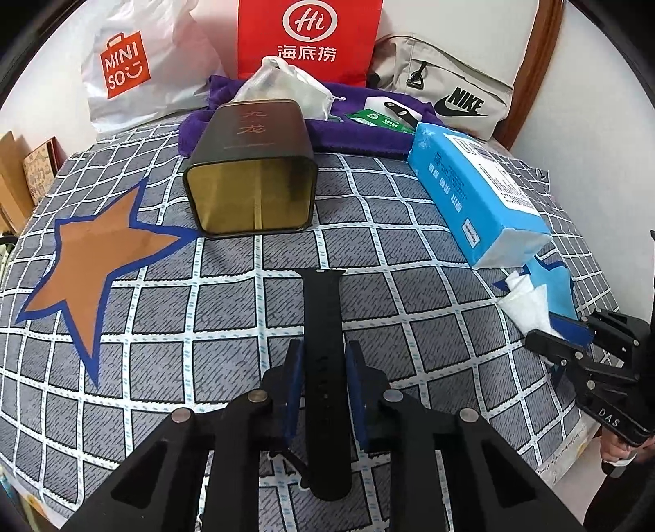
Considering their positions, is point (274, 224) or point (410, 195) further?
point (410, 195)

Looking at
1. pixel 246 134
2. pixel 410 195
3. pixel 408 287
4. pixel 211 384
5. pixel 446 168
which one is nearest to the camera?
pixel 211 384

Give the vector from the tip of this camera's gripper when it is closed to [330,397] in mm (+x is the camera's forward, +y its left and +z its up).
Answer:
(-17, -4, -20)

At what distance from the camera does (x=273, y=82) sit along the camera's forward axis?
222 millimetres

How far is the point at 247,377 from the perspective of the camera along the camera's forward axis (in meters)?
0.12

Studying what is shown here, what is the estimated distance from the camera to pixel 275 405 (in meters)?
0.08

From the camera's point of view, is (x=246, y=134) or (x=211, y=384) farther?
(x=246, y=134)

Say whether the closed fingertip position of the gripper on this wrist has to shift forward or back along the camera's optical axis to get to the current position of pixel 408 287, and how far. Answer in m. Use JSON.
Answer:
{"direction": "forward", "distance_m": 0.033}

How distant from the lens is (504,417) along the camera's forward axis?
0.12m

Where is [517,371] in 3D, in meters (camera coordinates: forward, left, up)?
(0.140, -0.146, -0.066)

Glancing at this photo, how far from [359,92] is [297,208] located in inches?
13.28

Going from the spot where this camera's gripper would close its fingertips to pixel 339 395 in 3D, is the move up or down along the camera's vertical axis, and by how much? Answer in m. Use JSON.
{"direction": "down", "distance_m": 0.019}

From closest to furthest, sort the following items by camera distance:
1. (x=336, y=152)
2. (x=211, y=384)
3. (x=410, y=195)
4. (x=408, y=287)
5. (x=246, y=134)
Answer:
(x=211, y=384), (x=246, y=134), (x=408, y=287), (x=410, y=195), (x=336, y=152)

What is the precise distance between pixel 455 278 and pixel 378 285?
0.07m

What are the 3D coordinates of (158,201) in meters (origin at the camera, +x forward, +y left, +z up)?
(0.176, 0.143, 0.072)

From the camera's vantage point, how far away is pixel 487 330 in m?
0.15

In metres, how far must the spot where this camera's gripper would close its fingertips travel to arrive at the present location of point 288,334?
0.02

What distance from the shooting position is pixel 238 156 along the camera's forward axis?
0.12 metres

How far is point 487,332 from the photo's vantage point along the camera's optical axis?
0.15 metres

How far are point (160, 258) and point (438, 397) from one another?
0.20m

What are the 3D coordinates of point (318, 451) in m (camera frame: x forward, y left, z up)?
(0.099, 0.002, -0.078)

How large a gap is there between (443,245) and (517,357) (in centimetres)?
11.2

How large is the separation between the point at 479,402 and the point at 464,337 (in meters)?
0.05

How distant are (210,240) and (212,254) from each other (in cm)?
1.3

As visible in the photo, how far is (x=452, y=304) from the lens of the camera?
6.31 inches

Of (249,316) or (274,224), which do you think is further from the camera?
(274,224)

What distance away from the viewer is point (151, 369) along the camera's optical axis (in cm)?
11.0
